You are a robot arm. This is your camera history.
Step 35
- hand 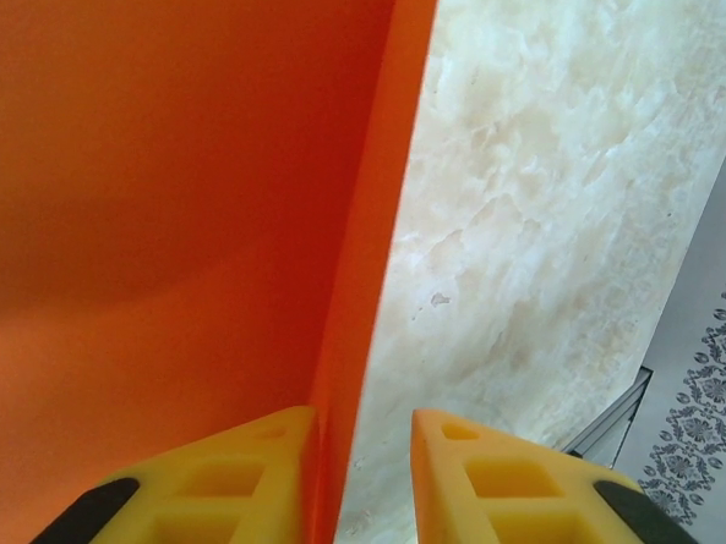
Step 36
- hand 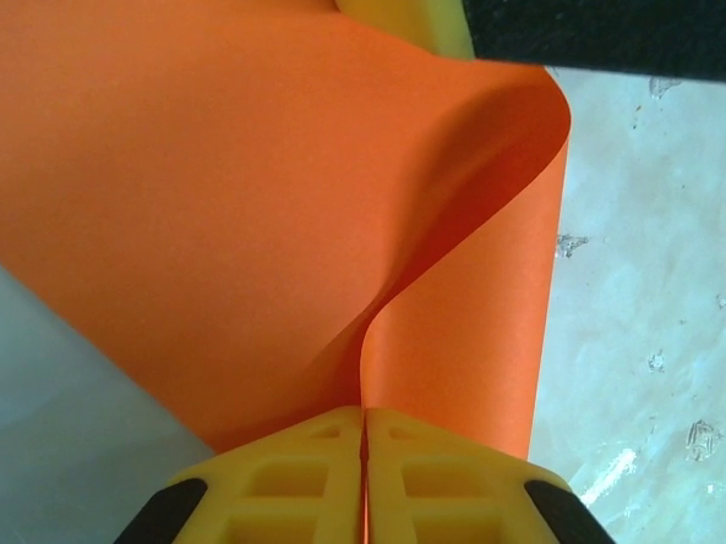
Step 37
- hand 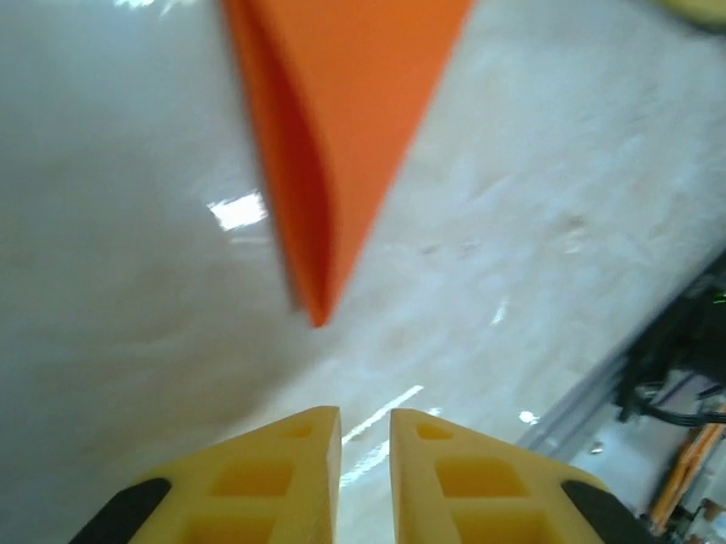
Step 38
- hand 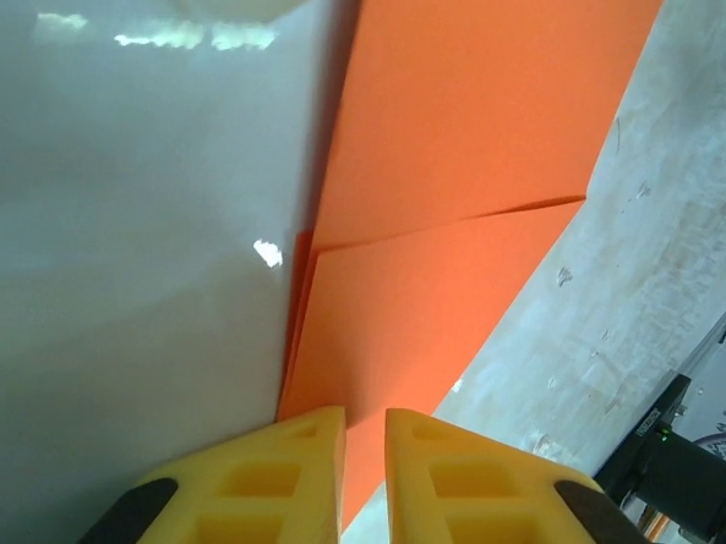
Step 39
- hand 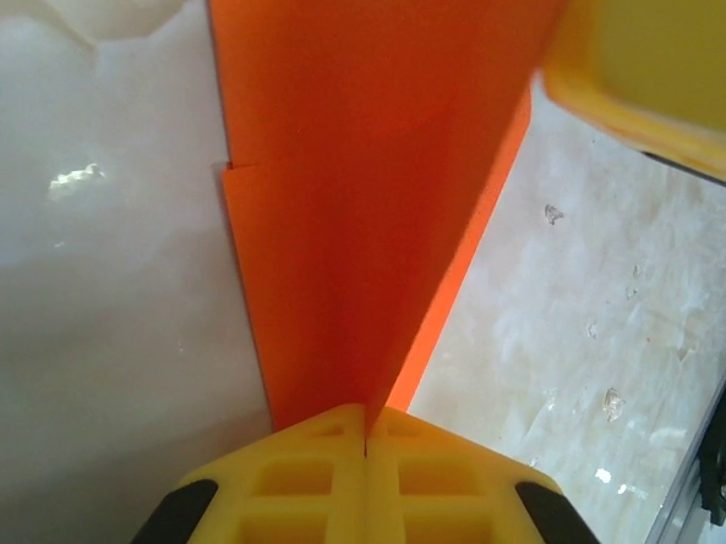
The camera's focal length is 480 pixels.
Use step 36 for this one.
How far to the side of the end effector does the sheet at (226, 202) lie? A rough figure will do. 1 inch to the left, roughly.
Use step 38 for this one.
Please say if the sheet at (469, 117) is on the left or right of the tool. It's right for the sheet at (469, 117).
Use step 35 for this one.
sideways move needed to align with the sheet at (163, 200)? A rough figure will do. Should be 2 inches to the left.
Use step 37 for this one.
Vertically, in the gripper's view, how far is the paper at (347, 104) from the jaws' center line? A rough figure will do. The paper at (347, 104) is 2 inches up.
